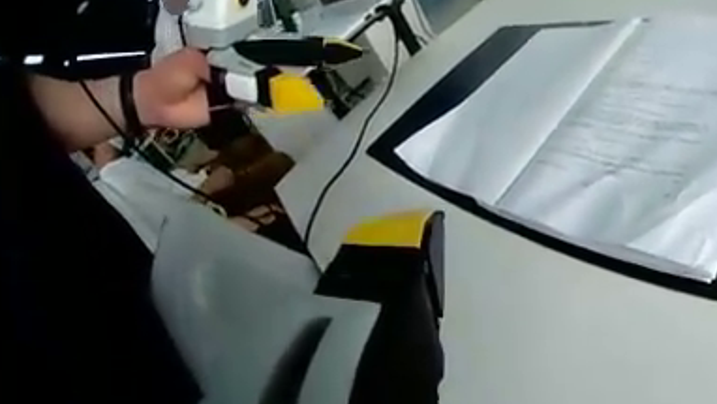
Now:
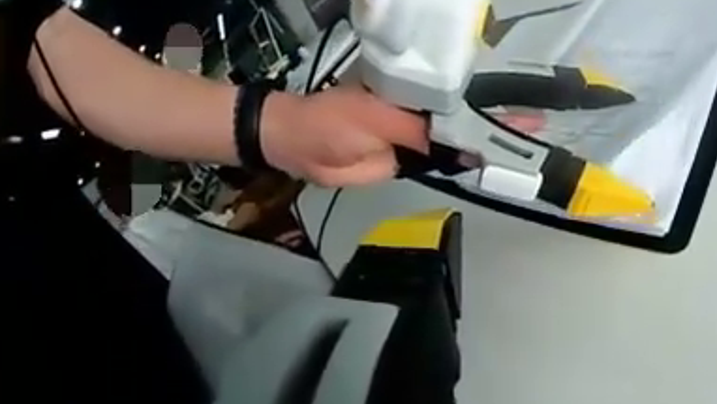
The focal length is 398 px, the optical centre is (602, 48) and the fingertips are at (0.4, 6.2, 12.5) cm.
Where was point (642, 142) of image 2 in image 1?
[683, 182]
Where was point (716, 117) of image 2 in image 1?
out of view
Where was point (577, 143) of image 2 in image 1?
[614, 175]
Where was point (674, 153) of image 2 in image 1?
out of view
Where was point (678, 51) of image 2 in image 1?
out of view
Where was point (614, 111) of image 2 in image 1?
[654, 145]
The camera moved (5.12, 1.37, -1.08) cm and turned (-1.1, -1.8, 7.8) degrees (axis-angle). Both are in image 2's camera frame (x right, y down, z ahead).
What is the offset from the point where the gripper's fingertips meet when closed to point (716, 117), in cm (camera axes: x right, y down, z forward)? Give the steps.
In image 1: out of view, so can't triangulate
Depth ~ 26.9 cm
Right of the camera ~ 8.0 cm
Down from the camera ~ 4.9 cm
From the fingertips = (right, down, depth) - fingertips = (8.0, 4.9, 26.9) - (0.4, 6.2, 12.5) = (7.6, -1.3, 14.4) cm
Is that point where the fingertips would close? no
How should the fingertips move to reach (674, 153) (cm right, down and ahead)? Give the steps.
In image 1: out of view, so can't triangulate
Depth ~ 24.9 cm
Right of the camera ~ 4.7 cm
Down from the camera ~ 6.8 cm
From the fingertips = (right, down, depth) - fingertips = (4.7, 6.8, 24.9) - (0.4, 6.2, 12.5) = (4.3, 0.6, 12.4) cm
Is that point where the fingertips would close? no
